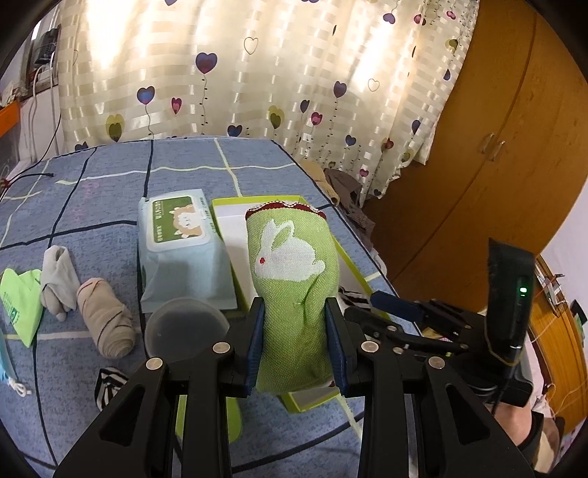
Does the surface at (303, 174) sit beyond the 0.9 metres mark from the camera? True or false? false
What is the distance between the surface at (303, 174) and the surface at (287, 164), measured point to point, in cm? approximately 5.3 centimetres
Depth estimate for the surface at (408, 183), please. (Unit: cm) approximately 90.8 centimetres
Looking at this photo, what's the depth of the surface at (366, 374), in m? approximately 0.068 metres
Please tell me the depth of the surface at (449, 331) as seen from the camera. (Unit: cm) approximately 15.4 centimetres
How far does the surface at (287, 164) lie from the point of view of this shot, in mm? approximately 502 millimetres
